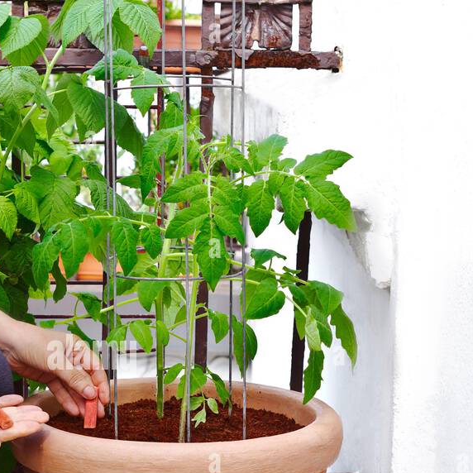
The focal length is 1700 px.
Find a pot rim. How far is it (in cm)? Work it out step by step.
Position in the image: (188, 456)
Opposite edges: (16, 456), (339, 443)
Apparent size = sqrt((339 - 16)^2 + (456 - 443)^2) = 323 px
Actual size ≈ 37.1 cm
Distance from the camera = focal length * actual size / apparent size = 1700 * 37.1 / 323 = 195.3 cm
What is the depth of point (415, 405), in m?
2.18
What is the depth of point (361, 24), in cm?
225.4
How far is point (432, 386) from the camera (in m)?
2.16
